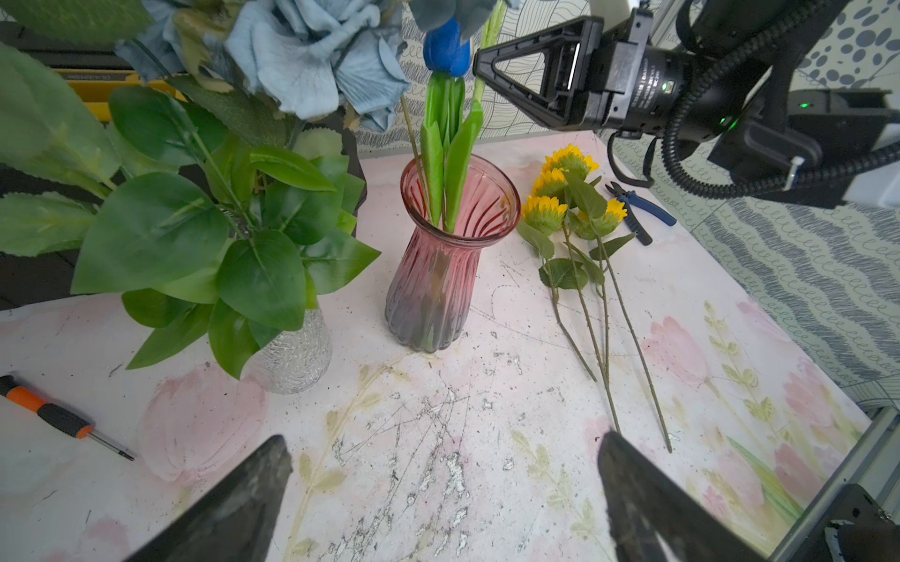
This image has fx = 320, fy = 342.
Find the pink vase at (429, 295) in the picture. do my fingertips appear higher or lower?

Lower.

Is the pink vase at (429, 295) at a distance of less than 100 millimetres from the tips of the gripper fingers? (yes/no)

No.

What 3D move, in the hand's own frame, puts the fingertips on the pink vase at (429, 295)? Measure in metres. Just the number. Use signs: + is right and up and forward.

-0.014, -0.073, 0.210

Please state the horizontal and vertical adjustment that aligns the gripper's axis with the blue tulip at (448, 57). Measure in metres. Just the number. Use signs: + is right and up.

0.003, 0.113

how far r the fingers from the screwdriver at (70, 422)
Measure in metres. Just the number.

0.396

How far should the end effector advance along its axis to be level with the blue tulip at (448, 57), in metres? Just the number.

0.186

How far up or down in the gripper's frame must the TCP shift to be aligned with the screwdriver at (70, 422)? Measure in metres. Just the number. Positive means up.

-0.154

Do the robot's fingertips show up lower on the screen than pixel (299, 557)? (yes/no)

No.

